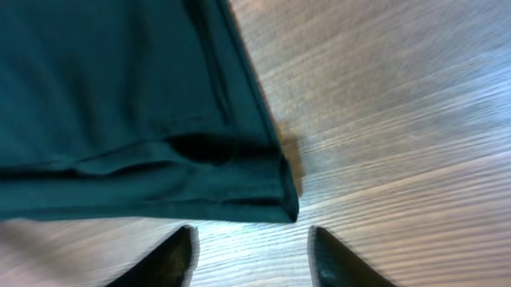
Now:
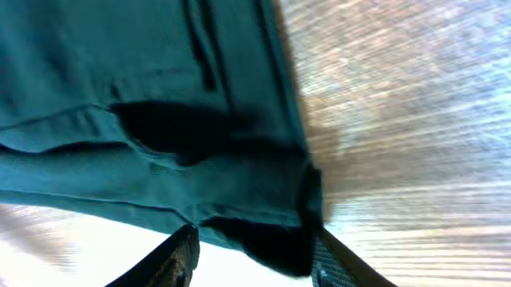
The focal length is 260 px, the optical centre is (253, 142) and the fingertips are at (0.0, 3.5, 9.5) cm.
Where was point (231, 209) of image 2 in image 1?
[243, 189]
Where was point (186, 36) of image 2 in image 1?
[213, 98]
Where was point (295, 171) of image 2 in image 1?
[276, 161]
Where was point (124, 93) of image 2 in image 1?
[173, 130]
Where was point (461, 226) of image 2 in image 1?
[371, 187]
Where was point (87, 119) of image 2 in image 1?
[144, 148]
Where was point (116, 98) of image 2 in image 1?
[167, 134]
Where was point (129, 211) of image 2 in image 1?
[169, 208]
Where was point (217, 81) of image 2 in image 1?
[230, 120]
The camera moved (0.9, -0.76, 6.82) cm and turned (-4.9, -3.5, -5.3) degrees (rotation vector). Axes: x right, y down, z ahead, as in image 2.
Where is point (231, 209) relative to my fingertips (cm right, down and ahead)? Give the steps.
In image 1: (243, 189)
Lens distortion: small
With the camera's turn undone = (243, 189) rotated by (4.9, 3.5, 5.3) degrees = (256, 166)
Parallax in y = 166 − 209 = -43 px
Pixels from centre = 166 − 142 = 24 px
Depth = (focal length × move down − pixels from centre × move ahead) / parallax = (260 × (-0.76) − 24 × 6.82) / (-43) = (-197.6 − 163.68) / (-43) = -361.28 / (-43) = 8.4 cm
Right of the camera = (x − centre x) × depth / focal length = (231 − 253) × 8.4 / 260 = -0.7 cm
Down from the camera = (y − centre y) × depth / focal length = (209 − 142) × 8.4 / 260 = 2.2 cm
Offset = (right, down, depth) − fingertips = (-0.7, 2.2, 8.4) − (0.0, 3.5, 9.5) = (-0.7, -1.3, -1.1) cm
Between the fingers? maybe
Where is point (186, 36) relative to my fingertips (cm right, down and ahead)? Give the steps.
In image 1: (213, 98)
Lens distortion: small
With the camera's turn undone = (213, 98) rotated by (4.9, 3.5, 5.3) degrees = (234, 72)
Parallax in x = 234 − 186 = 48 px
Pixels from centre = 234 − 253 = -19 px
Depth = (focal length × move right − pixels from centre × move ahead) / parallax = (260 × 0.9 − (-19) × 6.82) / 48 = (234 − (-129.58)) / 48 = 363.58 / 48 = 7.6 cm
Right of the camera = (x − centre x) × depth / focal length = (186 − 253) × 7.6 / 260 = -2.0 cm
Down from the camera = (y − centre y) × depth / focal length = (36 − 142) × 7.6 / 260 = -3.1 cm
Offset = (right, down, depth) − fingertips = (-2.0, -3.1, 7.6) − (0.0, 3.5, 9.5) = (-2.0, -6.6, -1.9) cm
Between the fingers? no
